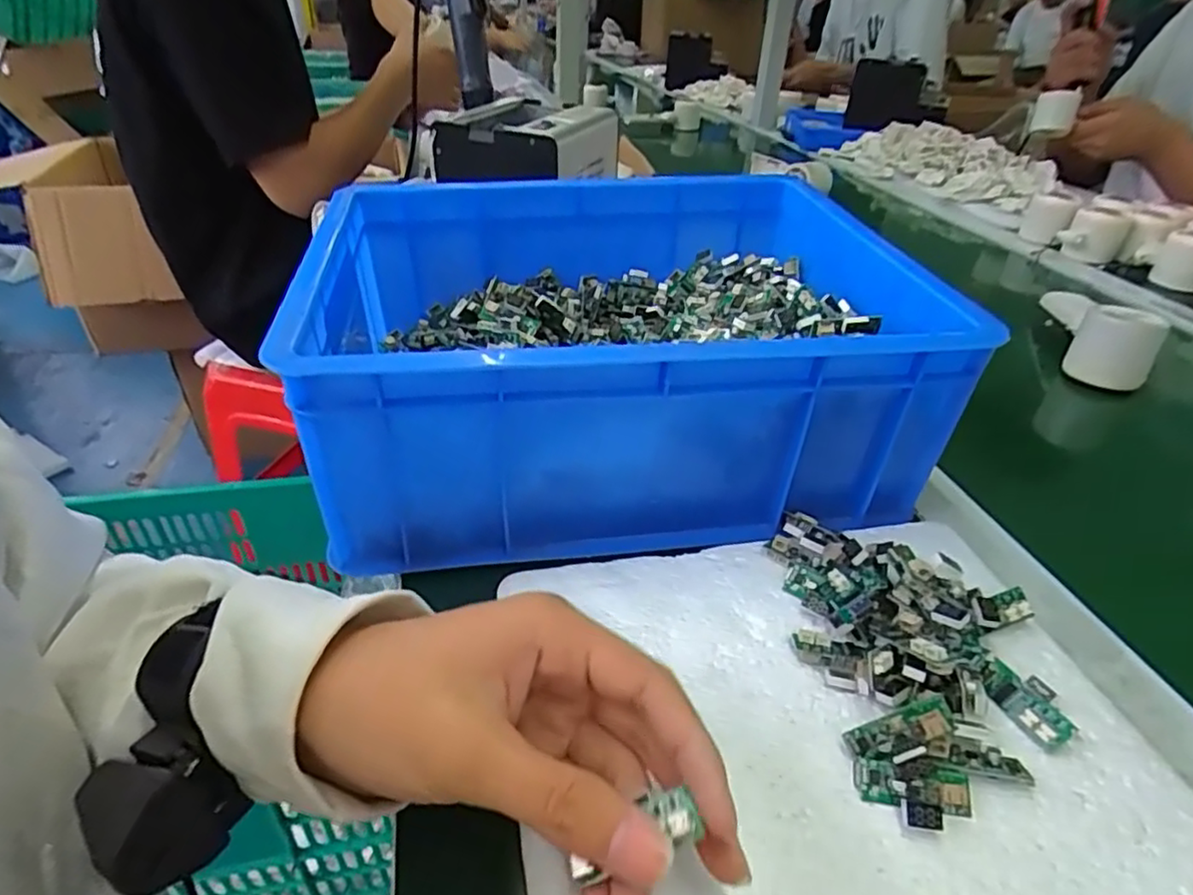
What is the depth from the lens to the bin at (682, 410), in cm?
41.2
